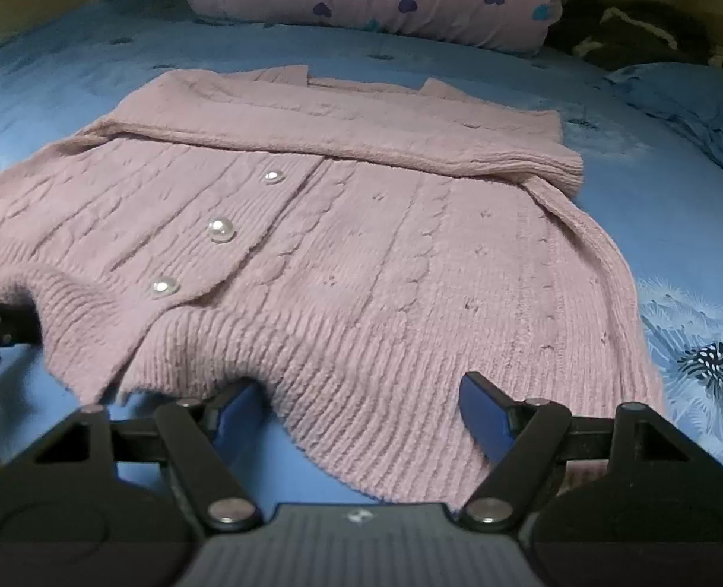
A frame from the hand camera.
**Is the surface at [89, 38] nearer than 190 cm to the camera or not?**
yes

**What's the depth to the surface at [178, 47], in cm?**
Approximately 68.3 cm.

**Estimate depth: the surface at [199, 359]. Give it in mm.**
That's 134 mm.

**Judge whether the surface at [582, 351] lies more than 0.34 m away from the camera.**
no

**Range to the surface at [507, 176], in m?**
The camera is 0.306 m from the surface at [507, 176].

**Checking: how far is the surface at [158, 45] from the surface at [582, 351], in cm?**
~90.1 cm

